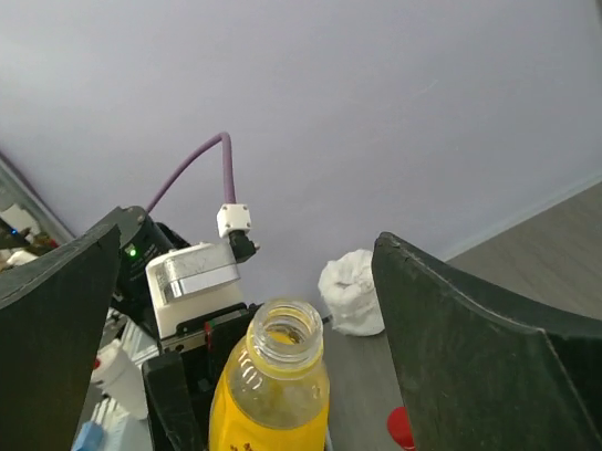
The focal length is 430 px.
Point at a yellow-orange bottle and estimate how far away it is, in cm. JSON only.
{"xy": [270, 400], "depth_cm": 17.6}
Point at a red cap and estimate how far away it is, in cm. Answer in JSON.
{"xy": [398, 423], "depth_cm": 37.4}
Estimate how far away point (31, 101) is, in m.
0.759
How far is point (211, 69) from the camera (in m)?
0.739
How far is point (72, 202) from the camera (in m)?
0.838
